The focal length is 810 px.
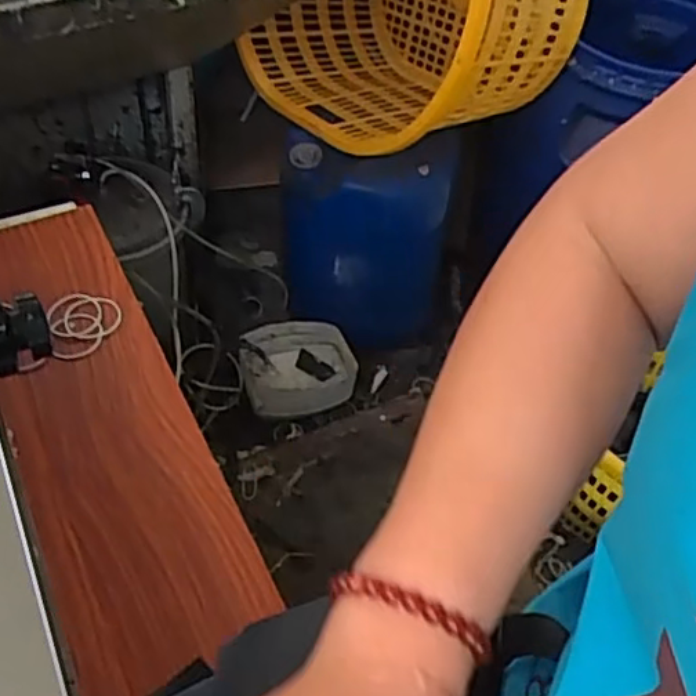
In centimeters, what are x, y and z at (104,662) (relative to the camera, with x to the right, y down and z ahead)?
(-15.0, 19.3, 48.3)

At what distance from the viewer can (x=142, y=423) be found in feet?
1.95

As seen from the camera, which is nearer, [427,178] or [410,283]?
[427,178]

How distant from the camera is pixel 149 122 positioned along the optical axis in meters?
1.50

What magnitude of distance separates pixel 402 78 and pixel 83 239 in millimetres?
924

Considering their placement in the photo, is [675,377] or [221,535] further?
[221,535]

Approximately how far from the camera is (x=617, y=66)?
1235 mm

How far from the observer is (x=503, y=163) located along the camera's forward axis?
1.47 m

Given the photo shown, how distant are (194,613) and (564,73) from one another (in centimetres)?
101.4

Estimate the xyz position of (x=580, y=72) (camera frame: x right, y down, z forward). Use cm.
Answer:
(34.2, -40.6, 122.5)

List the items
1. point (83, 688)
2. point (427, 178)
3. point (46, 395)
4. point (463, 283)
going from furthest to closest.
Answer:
point (463, 283)
point (427, 178)
point (46, 395)
point (83, 688)

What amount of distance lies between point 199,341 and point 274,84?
0.48m

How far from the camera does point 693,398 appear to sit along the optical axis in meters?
0.22

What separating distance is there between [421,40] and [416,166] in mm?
318

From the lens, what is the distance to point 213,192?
1.68 m

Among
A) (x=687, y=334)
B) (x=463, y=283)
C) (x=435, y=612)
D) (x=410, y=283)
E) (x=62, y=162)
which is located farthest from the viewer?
(x=463, y=283)

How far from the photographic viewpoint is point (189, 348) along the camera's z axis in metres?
1.38

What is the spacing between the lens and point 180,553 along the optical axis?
536mm

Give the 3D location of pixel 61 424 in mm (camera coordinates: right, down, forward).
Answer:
(-214, 57, 587)

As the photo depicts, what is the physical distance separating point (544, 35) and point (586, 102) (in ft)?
0.44

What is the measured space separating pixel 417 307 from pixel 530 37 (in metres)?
0.52

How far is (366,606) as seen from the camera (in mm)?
296

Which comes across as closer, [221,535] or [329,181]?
[221,535]
